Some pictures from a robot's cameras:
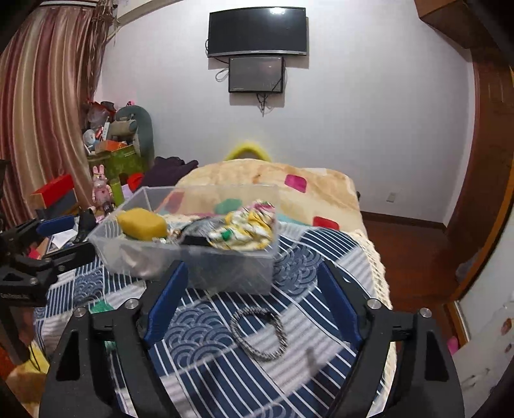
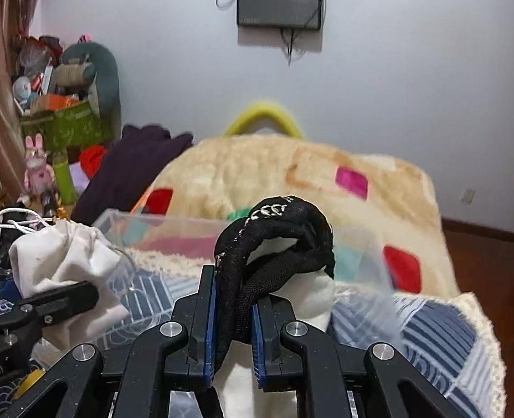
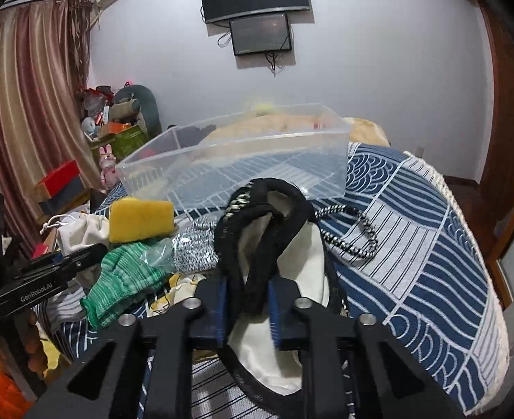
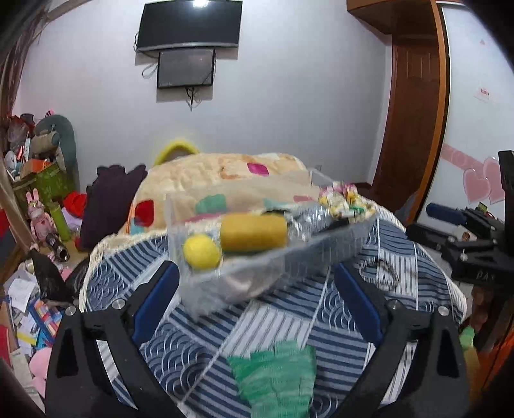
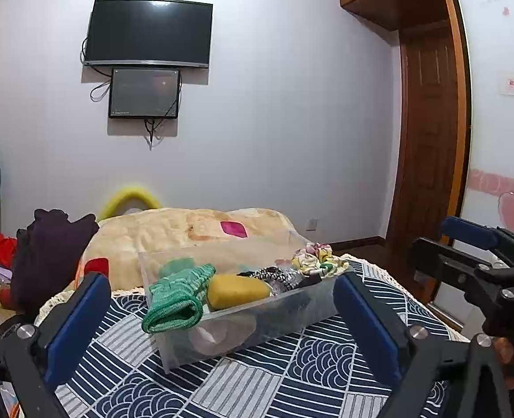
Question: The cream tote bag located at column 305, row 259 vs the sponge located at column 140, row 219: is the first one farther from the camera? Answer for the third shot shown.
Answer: no

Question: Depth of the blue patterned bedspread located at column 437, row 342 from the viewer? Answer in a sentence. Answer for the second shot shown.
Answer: The depth is 182 mm.

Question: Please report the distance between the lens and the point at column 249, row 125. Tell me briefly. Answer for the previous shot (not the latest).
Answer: Somewhere near 1478 mm.

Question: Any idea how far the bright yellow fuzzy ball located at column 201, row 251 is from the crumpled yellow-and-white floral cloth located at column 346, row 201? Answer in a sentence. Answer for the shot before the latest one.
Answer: I'd say 192 mm.

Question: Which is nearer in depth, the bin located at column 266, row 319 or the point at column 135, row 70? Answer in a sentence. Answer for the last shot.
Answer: The bin located at column 266, row 319 is closer to the camera.

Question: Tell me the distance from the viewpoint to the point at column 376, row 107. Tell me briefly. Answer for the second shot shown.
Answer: Maybe 1279 mm.

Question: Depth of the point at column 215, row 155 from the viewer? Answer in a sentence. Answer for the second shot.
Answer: Its depth is about 712 mm.

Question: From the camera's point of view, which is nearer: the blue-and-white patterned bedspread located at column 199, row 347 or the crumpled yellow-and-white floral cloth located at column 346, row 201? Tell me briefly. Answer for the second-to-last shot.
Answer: The blue-and-white patterned bedspread, I think.

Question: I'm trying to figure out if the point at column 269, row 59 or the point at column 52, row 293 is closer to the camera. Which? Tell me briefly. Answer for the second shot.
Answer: The point at column 52, row 293.

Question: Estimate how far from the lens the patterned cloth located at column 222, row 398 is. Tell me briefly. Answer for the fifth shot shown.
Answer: 226 mm or so.

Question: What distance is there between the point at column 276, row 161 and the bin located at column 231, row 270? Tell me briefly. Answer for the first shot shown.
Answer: Best guess: 1437 mm.

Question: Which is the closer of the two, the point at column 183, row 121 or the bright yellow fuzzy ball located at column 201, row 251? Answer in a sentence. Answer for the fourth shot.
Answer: The bright yellow fuzzy ball located at column 201, row 251 sits closer.

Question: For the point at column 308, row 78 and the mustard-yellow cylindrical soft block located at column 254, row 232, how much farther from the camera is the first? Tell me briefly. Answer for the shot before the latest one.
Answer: Roughly 1220 mm farther from the camera.

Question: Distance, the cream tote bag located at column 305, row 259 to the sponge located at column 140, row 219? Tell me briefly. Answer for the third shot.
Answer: Close to 147 mm.

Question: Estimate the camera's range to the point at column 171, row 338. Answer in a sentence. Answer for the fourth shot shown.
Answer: Its depth is about 163 mm.

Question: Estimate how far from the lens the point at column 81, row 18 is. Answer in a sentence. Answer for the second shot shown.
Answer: I'd say 1231 mm.

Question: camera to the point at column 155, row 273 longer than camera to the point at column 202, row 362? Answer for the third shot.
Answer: yes

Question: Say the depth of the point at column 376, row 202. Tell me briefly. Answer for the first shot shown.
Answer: About 1520 mm.

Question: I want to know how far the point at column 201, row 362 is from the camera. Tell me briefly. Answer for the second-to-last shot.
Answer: Around 146 mm.

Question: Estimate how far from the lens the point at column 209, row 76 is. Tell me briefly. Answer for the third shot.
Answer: Estimated at 1347 mm.

